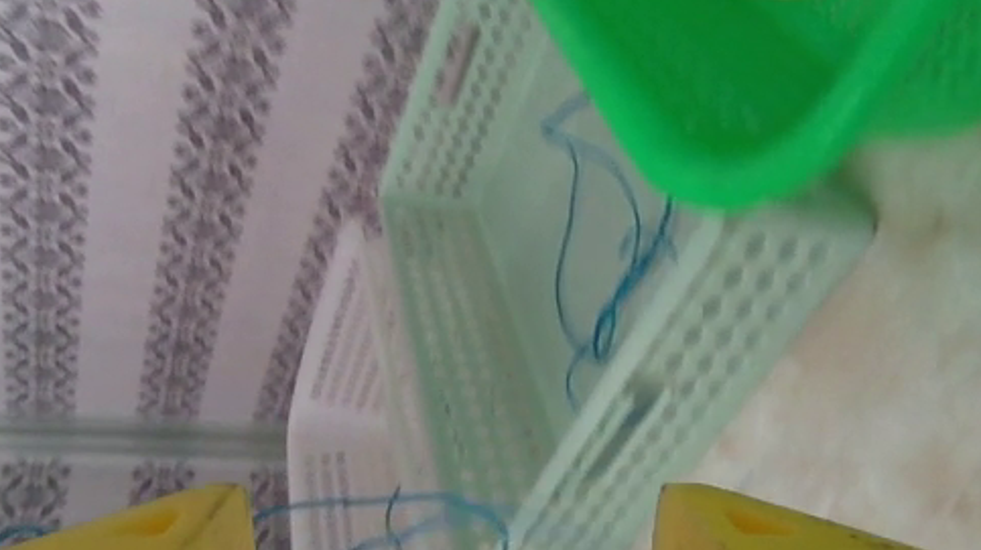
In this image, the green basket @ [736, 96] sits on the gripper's right.
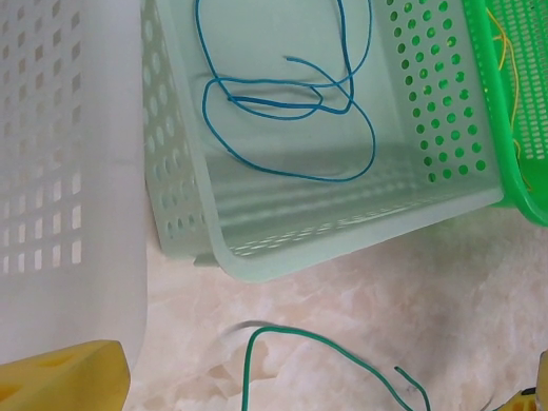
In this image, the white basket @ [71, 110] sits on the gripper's left.
